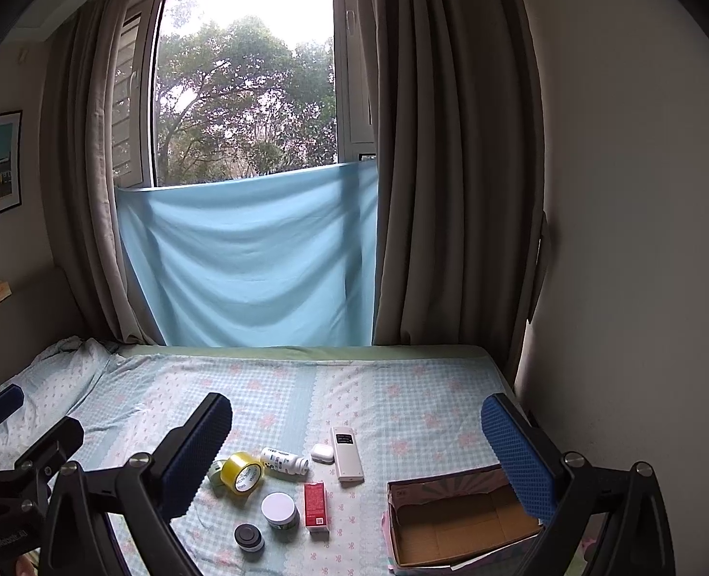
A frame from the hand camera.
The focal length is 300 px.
- The surface at x=190, y=143: how much farther than the surface at x=499, y=98? Report lengths in metres. Number only.
= 0.312
- What distance separates the surface at x=527, y=364 from the camera? Report lengths in metres. Number only.
= 0.940
- Give me the range from the camera to the surface at x=353, y=100. Report lengths in metres. Number only.
= 0.933
- distance camera the surface at x=459, y=510
Report lengths in metres. Number only.
= 0.444
- If I'm looking through this camera, how far away is the surface at x=221, y=352? Report lengths in metres. Number only.
= 1.008
- Camera distance of the surface at x=527, y=273? Report lengths in metres. Number only.
= 0.848
